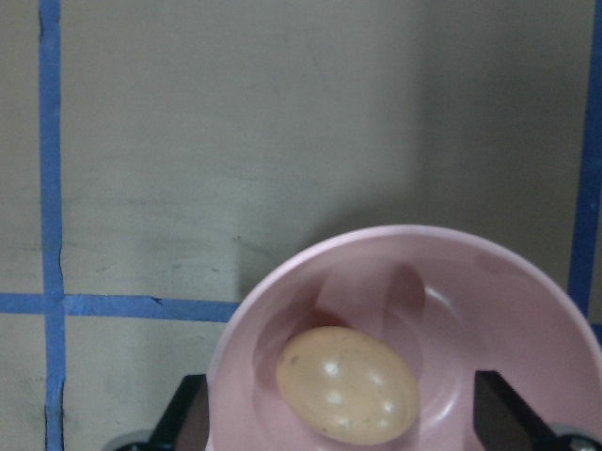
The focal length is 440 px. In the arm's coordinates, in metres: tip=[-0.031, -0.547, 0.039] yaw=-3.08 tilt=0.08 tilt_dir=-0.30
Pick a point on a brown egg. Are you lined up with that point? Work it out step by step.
Brown egg: at (343, 381)
Spot straight below the gripper: (337, 374)
Gap right in the picture ≈ 0.003 m
Gap up in the picture ≈ -0.002 m
Picture right, in the arm's axes = (cos(yaw), sin(yaw)) = (cos(-3.08), sin(-3.08)) = (-0.998, -0.062)
Picture up, in the arm's axes = (-sin(yaw), cos(yaw)) = (0.062, -0.998)
Move = gap right * picture right + gap up * picture up = 0.003 * (-0.998, -0.062) + (-0.002) * (0.062, -0.998) = (-0.003, 0.002) m
Goal = tip + move = (-0.031, -0.547) + (-0.003, 0.002) = (-0.034, -0.545) m
Length of the move = sqrt((-0.003)^2 + 0.002^2) = 0.004 m
Lined up (within 0.02 m)? 0.004 < 0.02, so yes
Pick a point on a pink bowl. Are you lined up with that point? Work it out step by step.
Pink bowl: at (454, 301)
Spot straight below the gripper: (337, 374)
Gap right in the picture ≈ 0.051 m
Gap up in the picture ≈ 0.024 m
Picture right, in the arm's axes = (cos(yaw), sin(yaw)) = (cos(-3.08), sin(-3.08)) = (-0.998, -0.062)
Picture up, in the arm's axes = (-sin(yaw), cos(yaw)) = (0.062, -0.998)
Move = gap right * picture right + gap up * picture up = 0.051 * (-0.998, -0.062) + 0.024 * (0.062, -0.998) = (-0.049, -0.027) m
Goal = tip + move = (-0.031, -0.547) + (-0.049, -0.027) = (-0.080, -0.574) m
Length of the move = sqrt((-0.049)^2 + (-0.027)^2) = 0.056 m
Lined up (within 0.02 m)? 0.056 >= 0.02, so no
